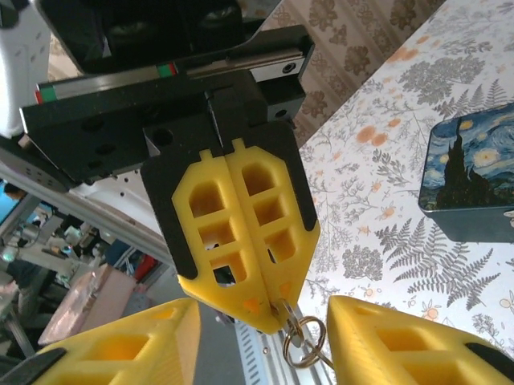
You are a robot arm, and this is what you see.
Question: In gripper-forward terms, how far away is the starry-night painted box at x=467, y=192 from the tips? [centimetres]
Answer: 20.8

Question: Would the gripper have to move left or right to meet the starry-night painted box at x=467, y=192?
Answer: right

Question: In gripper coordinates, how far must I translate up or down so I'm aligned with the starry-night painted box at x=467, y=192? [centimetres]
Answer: 6.3 down

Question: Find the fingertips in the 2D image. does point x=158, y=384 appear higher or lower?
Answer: lower

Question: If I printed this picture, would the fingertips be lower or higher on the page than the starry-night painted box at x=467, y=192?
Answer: lower

